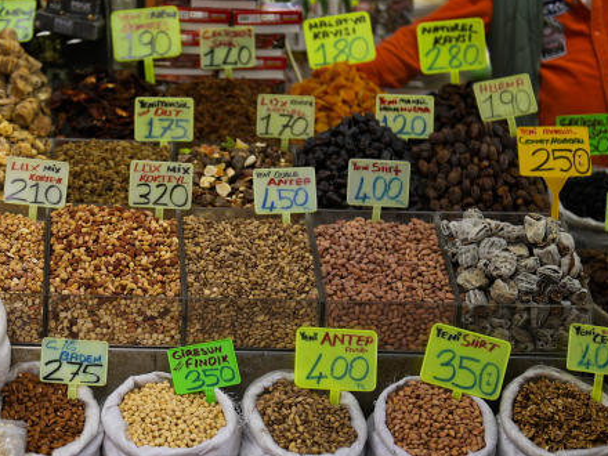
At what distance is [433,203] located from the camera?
3.03m

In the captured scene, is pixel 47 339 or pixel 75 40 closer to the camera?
pixel 47 339

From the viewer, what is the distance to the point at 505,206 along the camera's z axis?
10.00 ft

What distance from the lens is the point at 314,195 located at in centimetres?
286

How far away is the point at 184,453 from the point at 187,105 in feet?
3.81

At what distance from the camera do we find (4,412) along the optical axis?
7.97ft

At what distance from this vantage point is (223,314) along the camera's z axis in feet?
8.62

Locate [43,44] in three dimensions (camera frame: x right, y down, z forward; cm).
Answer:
(-89, -63, 371)

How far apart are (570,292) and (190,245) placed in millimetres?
934

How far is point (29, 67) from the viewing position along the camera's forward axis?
3344 millimetres

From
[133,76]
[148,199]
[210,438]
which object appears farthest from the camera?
[133,76]

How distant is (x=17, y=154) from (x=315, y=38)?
3.59 ft

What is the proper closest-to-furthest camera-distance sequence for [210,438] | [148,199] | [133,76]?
[210,438], [148,199], [133,76]

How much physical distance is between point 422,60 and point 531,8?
0.43 m

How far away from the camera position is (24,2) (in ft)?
11.7

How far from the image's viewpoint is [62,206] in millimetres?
2871

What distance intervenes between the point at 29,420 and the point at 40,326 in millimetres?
272

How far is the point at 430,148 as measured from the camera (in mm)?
3146

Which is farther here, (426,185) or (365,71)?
(365,71)

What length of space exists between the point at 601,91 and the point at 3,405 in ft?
7.37

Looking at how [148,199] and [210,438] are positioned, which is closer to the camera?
[210,438]

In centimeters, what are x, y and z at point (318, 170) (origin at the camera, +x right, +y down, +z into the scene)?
(4, -16, 302)

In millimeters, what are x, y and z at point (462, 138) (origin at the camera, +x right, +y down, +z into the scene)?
(441, -250, 3174)
